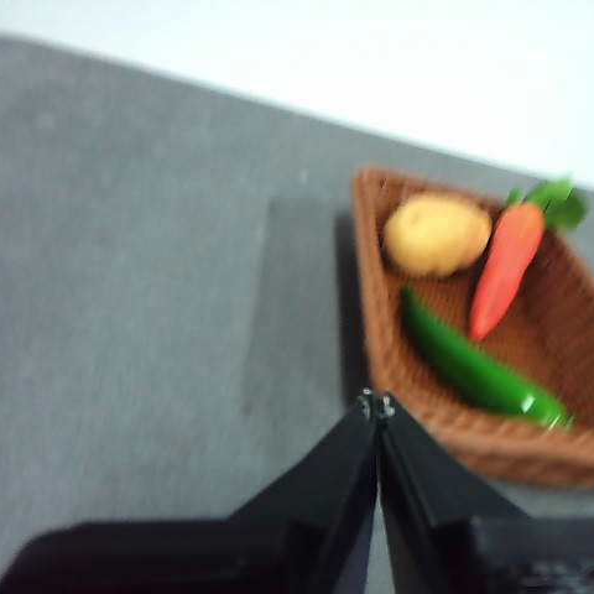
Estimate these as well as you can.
- Give the along-axis distance from the fingertip plane to the potato at <436, 234>. Use centimeters. Leave out the unit.
= 31.0
- sideways move needed to align with the carrot at <521, 223>? Use centimeters. Leave out the unit. Positive means right.
= 12.2
- Depth to the wicker basket at <562, 333>, please. Use centimeters. Leave out the unit.
= 43.2
- Figure out the distance from the fingertips to the dark-green pepper at <485, 383>. Use centimeters. Leave out the unit.
= 21.7
- does the gripper's pointing line pass within 4 cm of the potato at <436, 234>
Yes or no?
= no
- Should the hand be moved left or right to match up with the wicker basket at <562, 333>?
= right
